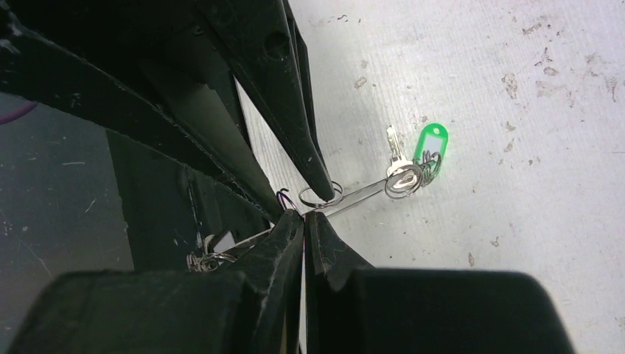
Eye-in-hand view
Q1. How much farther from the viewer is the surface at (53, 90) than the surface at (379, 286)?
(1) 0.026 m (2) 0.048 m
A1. (2)

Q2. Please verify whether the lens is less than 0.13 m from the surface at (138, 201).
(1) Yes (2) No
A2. (2)

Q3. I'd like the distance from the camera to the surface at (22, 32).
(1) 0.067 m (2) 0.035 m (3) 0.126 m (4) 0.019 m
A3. (1)

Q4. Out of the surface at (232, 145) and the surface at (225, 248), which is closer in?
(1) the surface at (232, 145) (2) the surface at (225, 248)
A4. (1)

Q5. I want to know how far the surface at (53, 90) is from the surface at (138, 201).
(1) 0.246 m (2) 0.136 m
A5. (1)

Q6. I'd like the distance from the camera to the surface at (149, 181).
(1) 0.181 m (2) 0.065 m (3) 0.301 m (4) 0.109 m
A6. (3)

